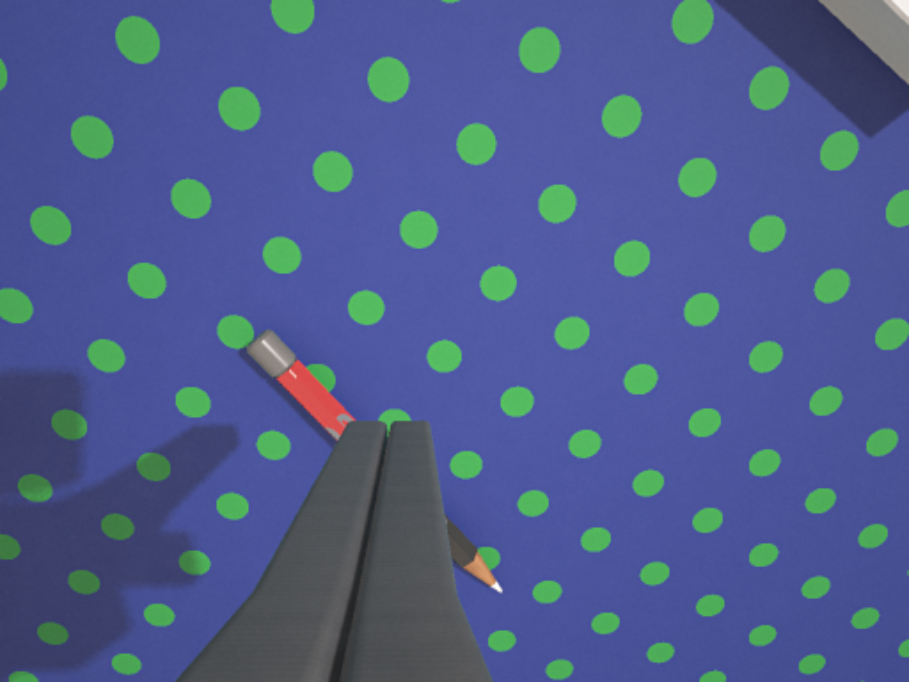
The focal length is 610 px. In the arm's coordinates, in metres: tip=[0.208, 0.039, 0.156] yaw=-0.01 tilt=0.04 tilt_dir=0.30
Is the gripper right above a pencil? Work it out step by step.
Pencil: pixel (334, 421)
Spot straight below the gripper: (406, 285)
Offset right in the image ≈ -0.023 m
Offset up in the image ≈ -0.040 m
Image right, in the arm's axes = (cos(yaw), sin(yaw)) = (cos(-0.01), sin(-0.01)) = (1.000, -0.010)
Image up, in the arm's axes = (-sin(yaw), cos(yaw)) = (0.010, 1.000)
Move = offset right × image right + offset up × image up = -0.023 × (1.000, -0.010) + (-0.040) × (0.010, 1.000) = (-0.023, -0.040) m
New position = tip + move = (0.208, 0.039) + (-0.023, -0.040) = (0.185, -0.001) m
Distance to move = √((-0.023)² + (-0.040)²) = 0.046 m
Lined up (within 0.02 m)? 0.046 ≥ 0.02, so no
